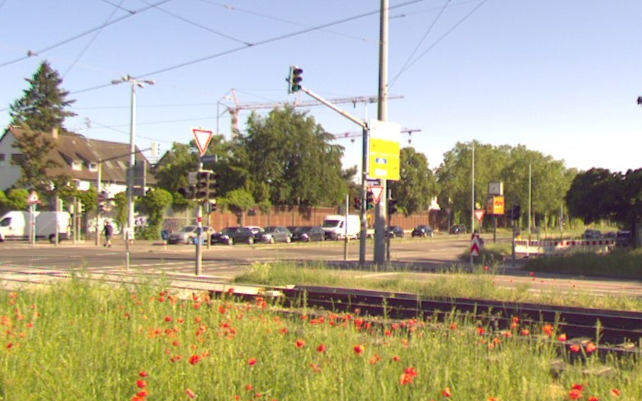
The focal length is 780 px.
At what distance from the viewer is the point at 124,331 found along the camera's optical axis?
30.1ft

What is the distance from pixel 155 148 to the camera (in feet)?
178

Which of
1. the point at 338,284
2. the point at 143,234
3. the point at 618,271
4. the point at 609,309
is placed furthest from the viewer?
the point at 143,234

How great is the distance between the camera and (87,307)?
9388mm

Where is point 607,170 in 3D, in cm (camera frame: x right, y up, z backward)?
(1581, 165, -4137)

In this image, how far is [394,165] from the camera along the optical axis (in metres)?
34.9

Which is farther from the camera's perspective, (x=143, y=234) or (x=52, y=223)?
(x=143, y=234)

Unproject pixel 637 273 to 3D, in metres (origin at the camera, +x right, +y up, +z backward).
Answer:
(11.76, -2.66, -27.59)

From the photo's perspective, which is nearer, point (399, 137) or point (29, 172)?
point (399, 137)

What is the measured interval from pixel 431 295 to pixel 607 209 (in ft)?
94.6

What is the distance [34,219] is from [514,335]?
59478mm

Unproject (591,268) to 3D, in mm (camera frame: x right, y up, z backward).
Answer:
(10979, -2697, -30379)

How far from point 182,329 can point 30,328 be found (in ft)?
4.70

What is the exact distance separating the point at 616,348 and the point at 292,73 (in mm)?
19197

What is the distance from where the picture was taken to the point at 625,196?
131 feet

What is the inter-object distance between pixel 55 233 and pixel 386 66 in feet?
101

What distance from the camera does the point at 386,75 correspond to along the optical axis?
1391 inches

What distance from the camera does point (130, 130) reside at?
206 feet

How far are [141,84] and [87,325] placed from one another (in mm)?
56013

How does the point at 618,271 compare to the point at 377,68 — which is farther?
the point at 377,68

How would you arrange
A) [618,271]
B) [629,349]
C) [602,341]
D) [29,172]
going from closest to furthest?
[629,349], [602,341], [618,271], [29,172]

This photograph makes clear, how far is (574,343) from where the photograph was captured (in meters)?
9.77

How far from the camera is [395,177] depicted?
34.9 metres
